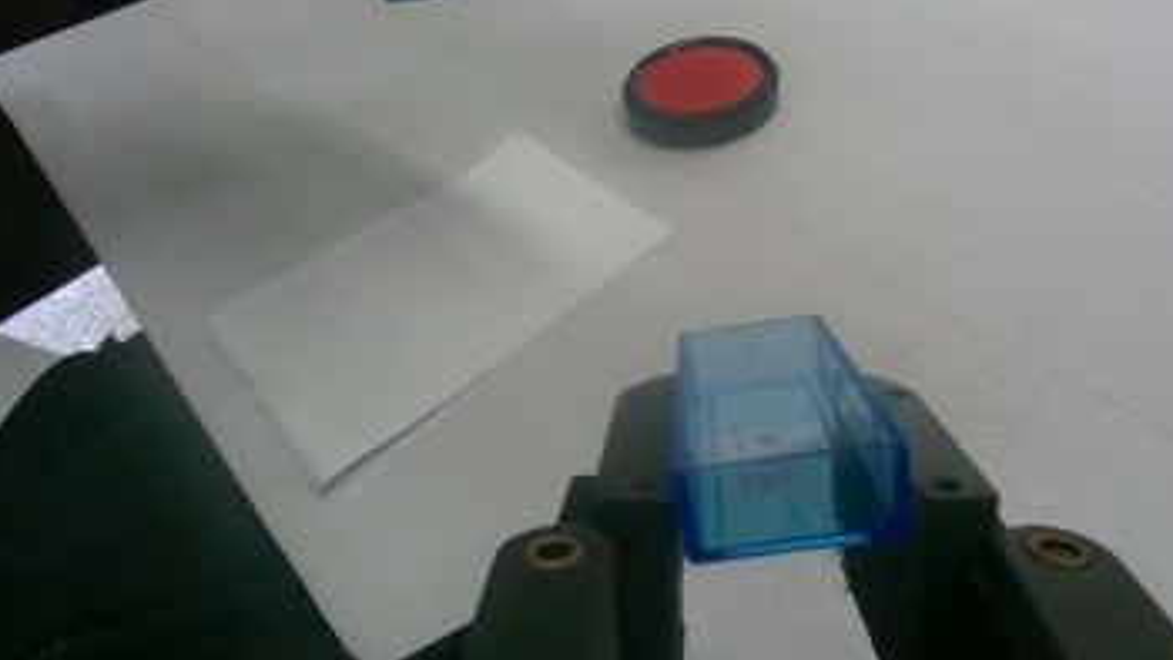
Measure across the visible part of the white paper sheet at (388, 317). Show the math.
Actual span ~ 15.0 cm
Endpoints: (263, 404), (588, 179)
Apparent span = sqrt((588 - 263)**2 + (404 - 179)**2) = 395 px
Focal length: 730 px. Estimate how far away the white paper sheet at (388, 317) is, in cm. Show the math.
Depth = focal length * actual span / apparent span = 730 * 15.0 / 395 = 27.7 cm
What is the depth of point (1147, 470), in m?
0.199
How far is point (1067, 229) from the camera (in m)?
0.256
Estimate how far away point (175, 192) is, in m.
0.336
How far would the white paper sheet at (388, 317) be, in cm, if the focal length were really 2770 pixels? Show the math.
Depth = focal length * actual span / apparent span = 2770 * 15.0 / 395 = 105.2 cm
